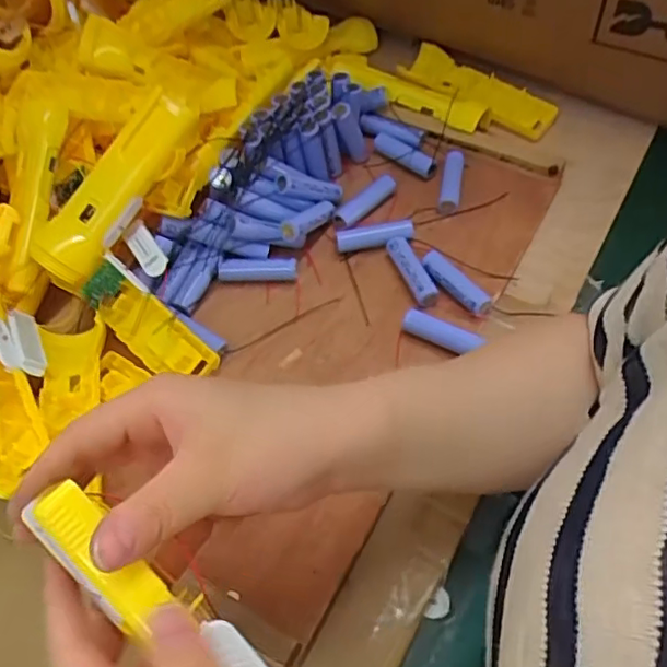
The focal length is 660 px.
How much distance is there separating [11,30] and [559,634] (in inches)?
25.42

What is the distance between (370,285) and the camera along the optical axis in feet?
1.776

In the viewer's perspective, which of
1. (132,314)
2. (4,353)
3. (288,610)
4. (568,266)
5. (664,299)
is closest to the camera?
(664,299)

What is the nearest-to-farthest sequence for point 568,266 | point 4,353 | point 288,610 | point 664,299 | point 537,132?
1. point 664,299
2. point 288,610
3. point 4,353
4. point 568,266
5. point 537,132

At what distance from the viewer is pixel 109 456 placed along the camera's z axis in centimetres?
28.1

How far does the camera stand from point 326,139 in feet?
1.879

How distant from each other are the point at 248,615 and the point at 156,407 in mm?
176

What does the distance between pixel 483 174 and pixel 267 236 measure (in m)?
0.216

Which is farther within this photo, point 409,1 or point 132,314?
point 409,1

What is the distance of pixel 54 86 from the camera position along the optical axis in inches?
21.84

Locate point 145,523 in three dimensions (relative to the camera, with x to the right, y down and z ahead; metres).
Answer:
(-0.069, 0.070, 0.242)

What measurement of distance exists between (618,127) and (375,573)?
0.499m

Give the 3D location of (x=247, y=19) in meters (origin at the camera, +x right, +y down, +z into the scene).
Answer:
(-0.092, -0.336, 0.702)

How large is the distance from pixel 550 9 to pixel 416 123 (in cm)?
14.9

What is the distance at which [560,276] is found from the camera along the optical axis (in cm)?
55.5

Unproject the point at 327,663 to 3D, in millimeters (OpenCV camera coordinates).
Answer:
(-4, 199, 397)

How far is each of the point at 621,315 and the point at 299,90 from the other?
376mm

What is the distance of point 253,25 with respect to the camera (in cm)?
69.4

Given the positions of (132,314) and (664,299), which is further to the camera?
(132,314)

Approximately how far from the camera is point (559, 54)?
61.6 centimetres

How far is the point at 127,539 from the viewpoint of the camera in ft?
0.776

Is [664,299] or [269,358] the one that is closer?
[664,299]

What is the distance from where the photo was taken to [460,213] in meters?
0.582
